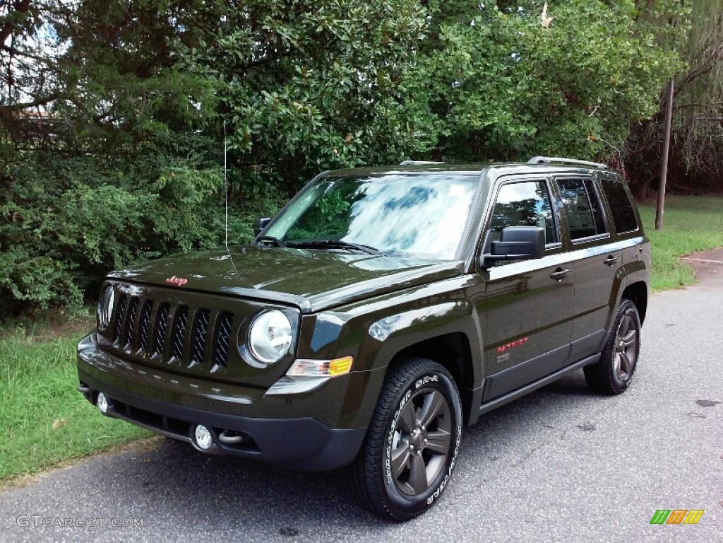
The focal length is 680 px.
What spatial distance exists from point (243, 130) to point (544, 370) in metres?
4.72

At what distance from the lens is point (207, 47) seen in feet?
26.2

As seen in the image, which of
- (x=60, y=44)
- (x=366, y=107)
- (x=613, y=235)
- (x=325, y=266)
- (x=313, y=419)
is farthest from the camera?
(x=366, y=107)

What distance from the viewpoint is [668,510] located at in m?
3.69

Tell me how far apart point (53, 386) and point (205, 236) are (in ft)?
10.0

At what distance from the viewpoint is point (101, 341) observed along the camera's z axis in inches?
151

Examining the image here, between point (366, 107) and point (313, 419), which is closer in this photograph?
point (313, 419)

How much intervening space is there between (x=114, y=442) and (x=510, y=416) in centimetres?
287

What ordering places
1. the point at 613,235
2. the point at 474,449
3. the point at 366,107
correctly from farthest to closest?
the point at 366,107 > the point at 613,235 > the point at 474,449

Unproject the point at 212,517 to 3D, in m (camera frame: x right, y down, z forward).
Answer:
(-0.77, 1.26, 3.50)

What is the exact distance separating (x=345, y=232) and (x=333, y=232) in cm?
9

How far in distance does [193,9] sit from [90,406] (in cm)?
512

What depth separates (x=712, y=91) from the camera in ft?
72.4

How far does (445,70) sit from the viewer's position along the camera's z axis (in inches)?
445

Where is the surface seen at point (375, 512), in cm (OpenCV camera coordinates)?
(7, 121, 343)

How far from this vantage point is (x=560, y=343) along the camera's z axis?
4.78m

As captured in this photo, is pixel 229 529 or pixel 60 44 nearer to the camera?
pixel 229 529

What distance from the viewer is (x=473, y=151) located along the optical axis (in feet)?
40.9

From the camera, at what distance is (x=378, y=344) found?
325 cm

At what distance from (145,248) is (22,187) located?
151 centimetres

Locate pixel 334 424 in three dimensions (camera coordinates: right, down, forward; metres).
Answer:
(-0.12, 0.70, 3.11)

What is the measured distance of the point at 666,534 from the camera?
3.45 metres
